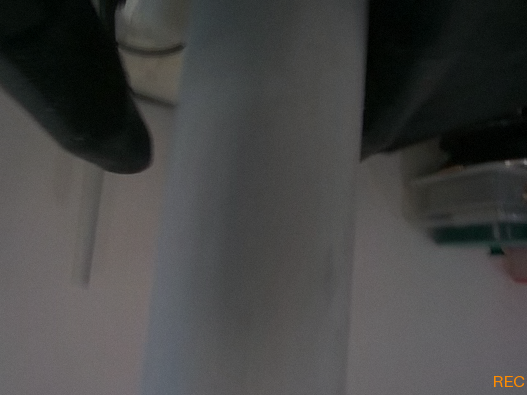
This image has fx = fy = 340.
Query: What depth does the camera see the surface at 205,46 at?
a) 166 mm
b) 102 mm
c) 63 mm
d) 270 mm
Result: c
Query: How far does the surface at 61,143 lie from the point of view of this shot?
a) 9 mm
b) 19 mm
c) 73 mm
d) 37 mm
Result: c
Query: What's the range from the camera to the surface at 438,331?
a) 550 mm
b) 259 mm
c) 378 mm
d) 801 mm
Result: d
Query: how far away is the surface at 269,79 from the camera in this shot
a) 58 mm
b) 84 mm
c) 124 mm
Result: a
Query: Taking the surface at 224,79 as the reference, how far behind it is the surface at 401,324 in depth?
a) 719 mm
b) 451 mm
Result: a
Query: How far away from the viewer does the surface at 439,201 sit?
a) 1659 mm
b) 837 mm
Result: b
